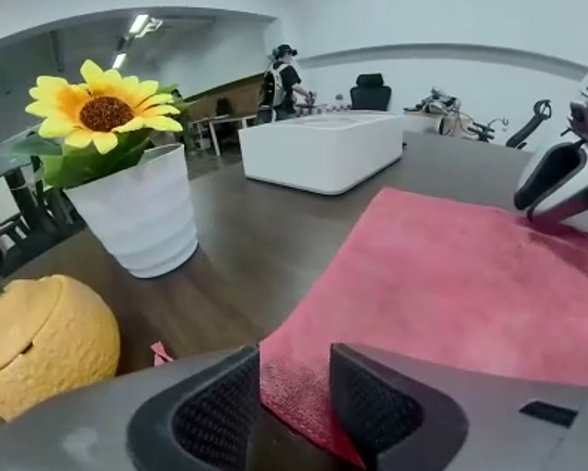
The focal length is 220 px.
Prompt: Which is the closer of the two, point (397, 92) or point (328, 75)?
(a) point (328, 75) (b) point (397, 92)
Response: b

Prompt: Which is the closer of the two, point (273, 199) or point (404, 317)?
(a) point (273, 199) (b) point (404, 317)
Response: b

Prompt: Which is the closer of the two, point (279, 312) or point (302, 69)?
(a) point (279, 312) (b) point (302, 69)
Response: a

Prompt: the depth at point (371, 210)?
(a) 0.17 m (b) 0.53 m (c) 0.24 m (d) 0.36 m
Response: c

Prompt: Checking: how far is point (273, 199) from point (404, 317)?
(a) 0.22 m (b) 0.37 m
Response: a

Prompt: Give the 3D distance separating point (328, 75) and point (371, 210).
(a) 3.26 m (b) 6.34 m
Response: a

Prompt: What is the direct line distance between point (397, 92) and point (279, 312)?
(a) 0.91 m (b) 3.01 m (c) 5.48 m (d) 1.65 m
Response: b

